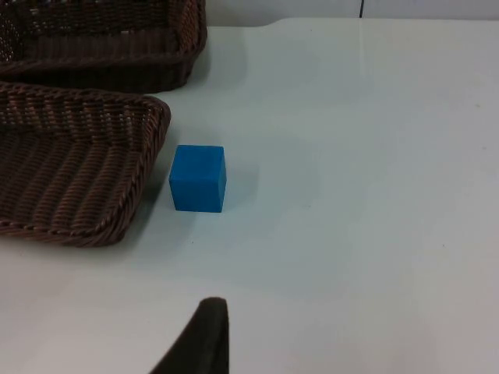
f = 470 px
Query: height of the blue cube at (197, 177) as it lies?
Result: around 5.0 centimetres
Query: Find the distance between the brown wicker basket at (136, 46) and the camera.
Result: around 66.6 centimetres
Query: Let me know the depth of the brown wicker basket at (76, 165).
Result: around 52.9 centimetres
